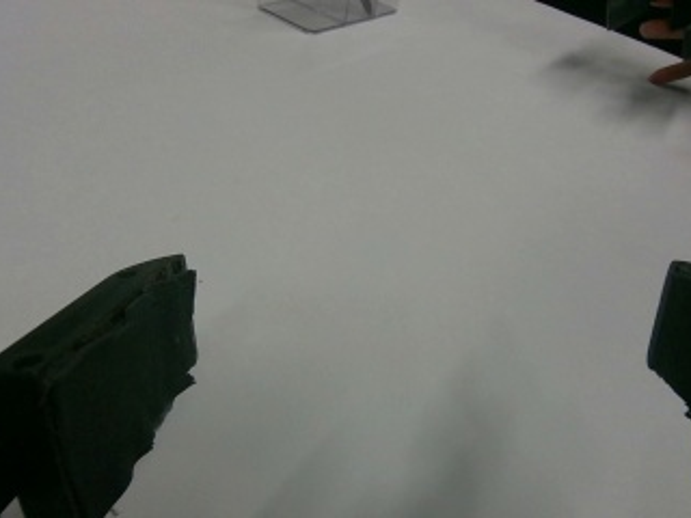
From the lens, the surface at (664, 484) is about 14.4 centimeters away.
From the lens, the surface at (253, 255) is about 18.7 centimeters away.
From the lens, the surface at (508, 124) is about 30.9 centimeters away.
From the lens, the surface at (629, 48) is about 49.7 centimeters away.
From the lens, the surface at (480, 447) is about 14.4 centimeters away.
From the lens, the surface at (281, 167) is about 23.2 centimeters away.
